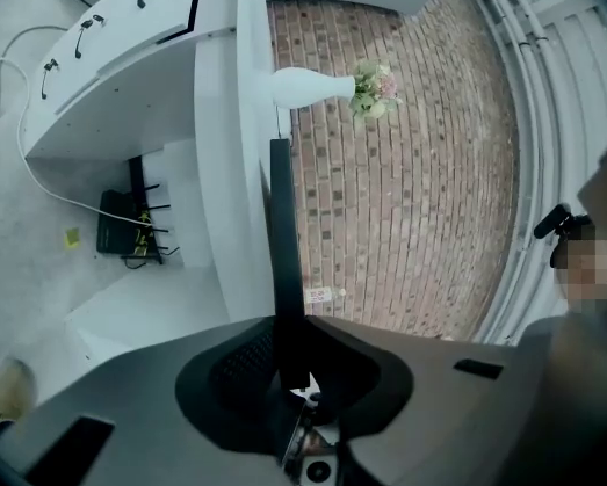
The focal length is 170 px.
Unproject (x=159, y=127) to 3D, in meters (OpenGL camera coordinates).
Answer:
(-0.412, 0.322, -0.342)

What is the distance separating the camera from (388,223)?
0.81m

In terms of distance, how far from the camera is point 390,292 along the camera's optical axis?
3.145ft

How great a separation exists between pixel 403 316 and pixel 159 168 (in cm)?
154.9

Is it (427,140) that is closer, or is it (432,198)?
(427,140)

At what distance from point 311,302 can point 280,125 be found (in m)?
0.71

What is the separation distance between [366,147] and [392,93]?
1.273 feet

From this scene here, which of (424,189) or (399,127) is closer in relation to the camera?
(399,127)

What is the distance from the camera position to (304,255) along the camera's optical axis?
2.729ft

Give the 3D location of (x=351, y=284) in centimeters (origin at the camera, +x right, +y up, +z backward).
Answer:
(25.1, -22.3, -91.2)

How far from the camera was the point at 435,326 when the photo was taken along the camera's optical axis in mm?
1135

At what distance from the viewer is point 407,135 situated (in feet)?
2.19

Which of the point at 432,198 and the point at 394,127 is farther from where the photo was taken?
the point at 432,198

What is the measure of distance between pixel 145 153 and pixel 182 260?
49.4cm

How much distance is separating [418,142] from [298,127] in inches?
22.95

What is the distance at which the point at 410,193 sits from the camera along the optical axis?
2.509 feet

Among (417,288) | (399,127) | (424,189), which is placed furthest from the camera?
(417,288)

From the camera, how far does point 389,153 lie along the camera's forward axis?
694mm

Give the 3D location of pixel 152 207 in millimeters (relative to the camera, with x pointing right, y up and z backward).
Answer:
(-662, 142, -607)

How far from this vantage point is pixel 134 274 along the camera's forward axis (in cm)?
59.1

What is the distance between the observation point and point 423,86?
579mm

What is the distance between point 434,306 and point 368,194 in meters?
0.96

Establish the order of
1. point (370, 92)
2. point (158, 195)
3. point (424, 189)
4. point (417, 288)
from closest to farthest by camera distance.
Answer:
point (370, 92), point (158, 195), point (424, 189), point (417, 288)
